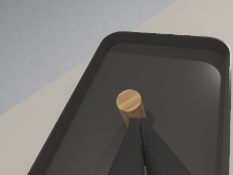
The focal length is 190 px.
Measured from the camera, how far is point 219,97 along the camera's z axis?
221mm

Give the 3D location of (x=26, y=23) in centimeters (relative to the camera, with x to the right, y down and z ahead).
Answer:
(-82.5, -58.9, 178.9)

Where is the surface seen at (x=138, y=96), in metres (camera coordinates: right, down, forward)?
(0.022, 0.009, 0.189)

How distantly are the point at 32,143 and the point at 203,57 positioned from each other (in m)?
0.249

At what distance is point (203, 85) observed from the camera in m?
0.235

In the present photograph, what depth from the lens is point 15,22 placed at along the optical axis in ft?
6.057

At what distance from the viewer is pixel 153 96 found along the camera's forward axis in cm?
24.3

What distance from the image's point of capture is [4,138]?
0.265 metres

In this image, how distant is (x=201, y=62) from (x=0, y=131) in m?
0.286

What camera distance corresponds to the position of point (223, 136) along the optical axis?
195 mm

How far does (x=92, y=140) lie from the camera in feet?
0.754

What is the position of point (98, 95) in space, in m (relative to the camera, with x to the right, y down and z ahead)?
(-0.024, 0.011, 0.264)

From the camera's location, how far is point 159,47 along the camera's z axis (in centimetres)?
28.8

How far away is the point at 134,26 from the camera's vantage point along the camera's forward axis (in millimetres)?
1411
